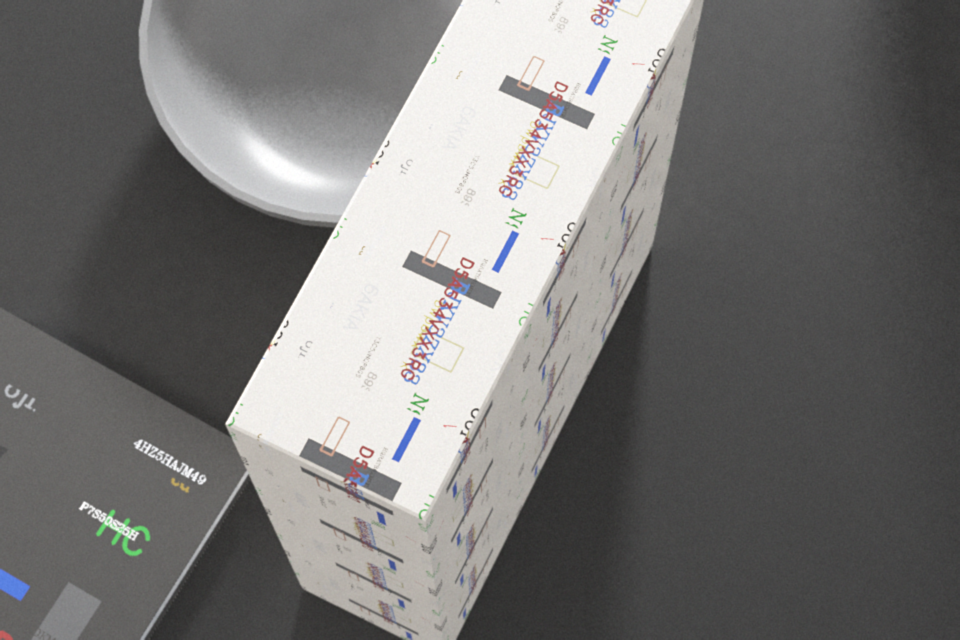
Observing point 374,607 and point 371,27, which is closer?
point 374,607

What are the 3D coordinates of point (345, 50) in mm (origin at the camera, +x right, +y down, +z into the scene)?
(-53, -106, 751)

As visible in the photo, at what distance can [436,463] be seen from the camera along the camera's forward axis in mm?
483

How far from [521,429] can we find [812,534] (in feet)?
0.507

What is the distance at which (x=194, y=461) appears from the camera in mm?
686

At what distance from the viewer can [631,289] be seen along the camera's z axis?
72.0 cm

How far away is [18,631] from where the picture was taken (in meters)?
0.666

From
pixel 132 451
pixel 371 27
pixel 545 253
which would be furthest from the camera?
pixel 371 27

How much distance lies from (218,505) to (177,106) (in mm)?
153

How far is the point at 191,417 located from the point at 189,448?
0.012 metres

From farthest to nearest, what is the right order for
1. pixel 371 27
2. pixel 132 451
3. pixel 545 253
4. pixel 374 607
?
pixel 371 27, pixel 132 451, pixel 374 607, pixel 545 253

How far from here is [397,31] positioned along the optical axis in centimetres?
75.3

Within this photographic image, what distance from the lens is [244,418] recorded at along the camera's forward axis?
0.487 meters

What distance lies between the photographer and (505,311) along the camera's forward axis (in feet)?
1.629

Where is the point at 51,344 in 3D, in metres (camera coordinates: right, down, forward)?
(-0.157, 0.009, 0.701)

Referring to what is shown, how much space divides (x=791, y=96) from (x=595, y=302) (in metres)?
0.169

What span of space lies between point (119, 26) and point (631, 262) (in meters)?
0.234

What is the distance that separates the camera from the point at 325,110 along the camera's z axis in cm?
74.2

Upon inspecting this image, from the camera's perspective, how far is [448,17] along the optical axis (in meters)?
0.753

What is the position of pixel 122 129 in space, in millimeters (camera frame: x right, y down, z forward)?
(-139, -74, 744)

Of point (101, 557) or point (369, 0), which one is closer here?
point (101, 557)

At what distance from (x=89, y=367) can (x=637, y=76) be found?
0.889ft

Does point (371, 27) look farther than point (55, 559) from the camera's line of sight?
Yes
